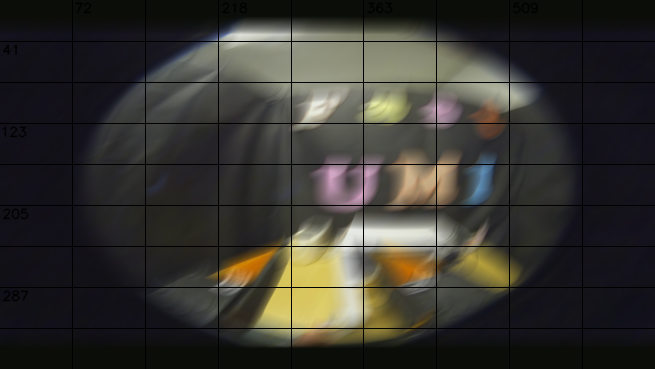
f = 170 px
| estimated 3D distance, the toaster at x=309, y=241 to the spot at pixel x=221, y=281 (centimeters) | 64 |
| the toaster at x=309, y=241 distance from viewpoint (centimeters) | 67 |
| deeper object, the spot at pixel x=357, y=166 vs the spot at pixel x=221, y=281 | spot at pixel x=357, y=166 |
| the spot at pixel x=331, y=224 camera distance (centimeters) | 90 |
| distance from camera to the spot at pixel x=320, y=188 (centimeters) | 88 |
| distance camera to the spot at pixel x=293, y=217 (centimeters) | 94 |
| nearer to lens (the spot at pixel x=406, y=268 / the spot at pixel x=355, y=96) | spot at pixel x=406, y=268 |
